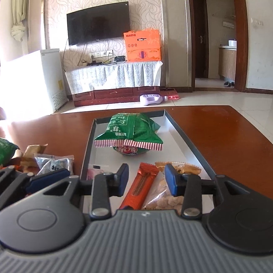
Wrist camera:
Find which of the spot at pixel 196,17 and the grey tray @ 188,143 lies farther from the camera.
The spot at pixel 196,17
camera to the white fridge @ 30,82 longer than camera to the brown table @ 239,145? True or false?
True
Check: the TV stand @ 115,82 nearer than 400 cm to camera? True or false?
True
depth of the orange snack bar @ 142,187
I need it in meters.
0.212 m
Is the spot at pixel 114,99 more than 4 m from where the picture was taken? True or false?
False
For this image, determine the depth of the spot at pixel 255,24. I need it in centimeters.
164.0 cm
